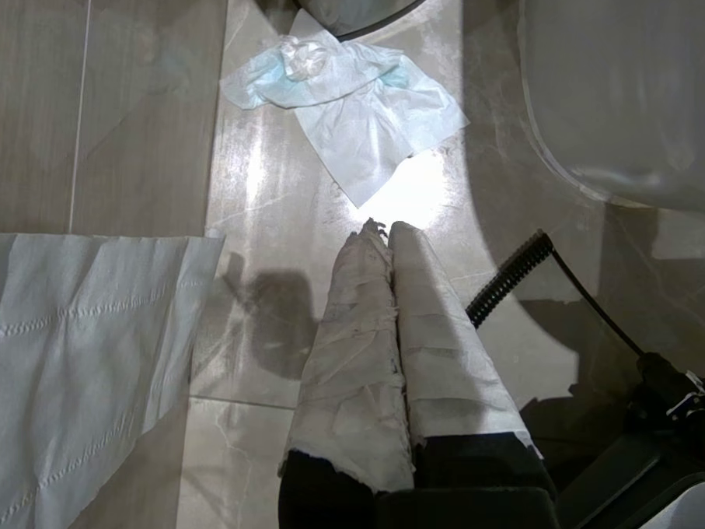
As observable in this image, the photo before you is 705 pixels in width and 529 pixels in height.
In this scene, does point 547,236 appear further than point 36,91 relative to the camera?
Yes

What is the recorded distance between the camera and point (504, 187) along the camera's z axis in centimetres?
59.2

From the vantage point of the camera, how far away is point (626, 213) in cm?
58.2

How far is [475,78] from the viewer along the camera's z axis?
0.589 meters

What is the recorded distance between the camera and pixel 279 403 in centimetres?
59.2

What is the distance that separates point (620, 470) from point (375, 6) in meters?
0.486

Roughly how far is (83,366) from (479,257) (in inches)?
19.54

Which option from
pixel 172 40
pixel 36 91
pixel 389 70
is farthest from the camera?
pixel 389 70

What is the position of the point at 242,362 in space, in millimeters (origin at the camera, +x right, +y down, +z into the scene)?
(-130, 116, 588)

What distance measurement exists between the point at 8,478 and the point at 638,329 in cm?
62.6

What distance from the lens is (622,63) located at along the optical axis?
41.1cm

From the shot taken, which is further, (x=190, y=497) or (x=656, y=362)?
(x=190, y=497)

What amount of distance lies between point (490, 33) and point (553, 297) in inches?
12.42

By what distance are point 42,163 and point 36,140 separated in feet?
0.045

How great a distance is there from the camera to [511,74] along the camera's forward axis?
59.0 centimetres

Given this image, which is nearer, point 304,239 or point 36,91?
point 36,91

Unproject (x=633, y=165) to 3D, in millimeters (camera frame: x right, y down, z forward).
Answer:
(255, -90, 460)

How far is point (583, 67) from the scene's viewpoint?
0.471 meters

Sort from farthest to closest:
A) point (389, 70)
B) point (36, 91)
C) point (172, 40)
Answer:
point (389, 70)
point (172, 40)
point (36, 91)

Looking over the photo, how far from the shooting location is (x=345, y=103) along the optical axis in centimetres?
57.4

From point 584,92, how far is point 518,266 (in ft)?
0.658

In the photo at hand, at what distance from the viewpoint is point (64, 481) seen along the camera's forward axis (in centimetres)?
15.6

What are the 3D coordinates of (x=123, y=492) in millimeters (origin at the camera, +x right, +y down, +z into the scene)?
(-206, 204, 438)
